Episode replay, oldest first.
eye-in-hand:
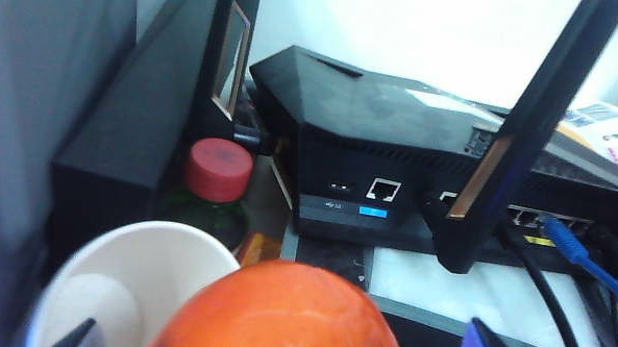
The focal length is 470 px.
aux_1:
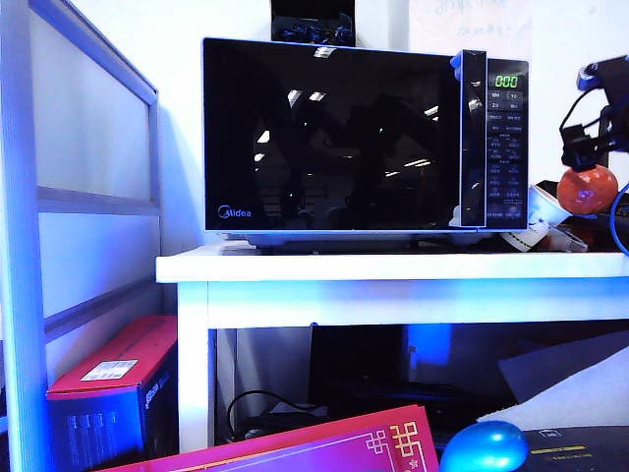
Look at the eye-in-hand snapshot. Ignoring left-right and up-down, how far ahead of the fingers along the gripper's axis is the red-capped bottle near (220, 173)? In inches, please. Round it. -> 4 in
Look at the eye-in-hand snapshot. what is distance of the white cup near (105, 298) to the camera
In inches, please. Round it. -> 6 in
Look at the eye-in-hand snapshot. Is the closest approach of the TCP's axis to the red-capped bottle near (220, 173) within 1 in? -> No
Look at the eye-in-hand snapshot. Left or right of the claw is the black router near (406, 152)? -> Right
